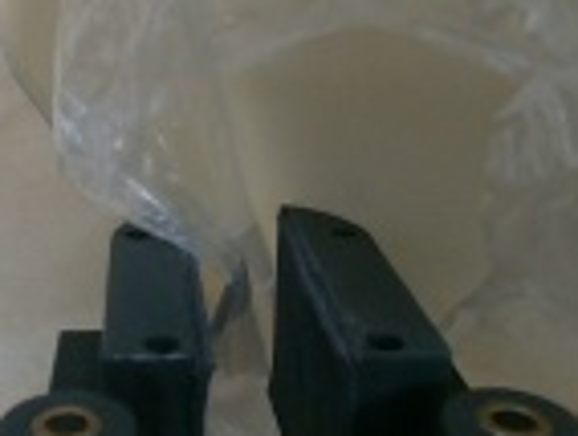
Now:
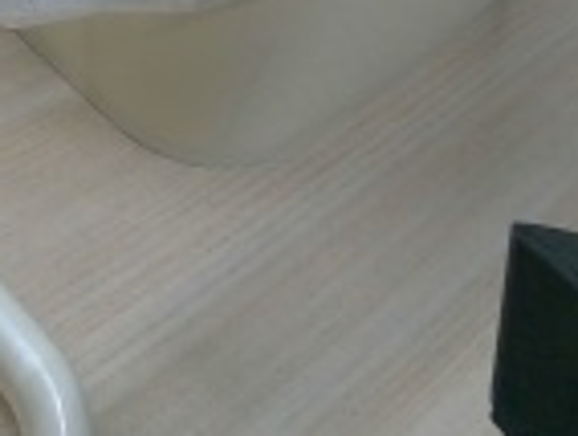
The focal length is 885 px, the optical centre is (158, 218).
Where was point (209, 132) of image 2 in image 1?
out of view
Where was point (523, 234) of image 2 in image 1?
on the gripper
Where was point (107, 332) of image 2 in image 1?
out of view
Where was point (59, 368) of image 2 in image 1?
out of view
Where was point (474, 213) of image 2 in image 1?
out of view
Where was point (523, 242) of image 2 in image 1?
on the gripper
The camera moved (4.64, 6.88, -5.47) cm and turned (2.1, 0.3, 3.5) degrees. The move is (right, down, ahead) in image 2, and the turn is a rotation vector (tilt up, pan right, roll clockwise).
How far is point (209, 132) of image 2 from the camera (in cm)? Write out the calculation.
Match in image 1: out of view, so can't triangulate
Depth ≈ 17.5 cm
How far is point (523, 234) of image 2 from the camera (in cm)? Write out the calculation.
Match in image 1: it moves with the camera, so can't triangulate
Depth ≈ 9.3 cm
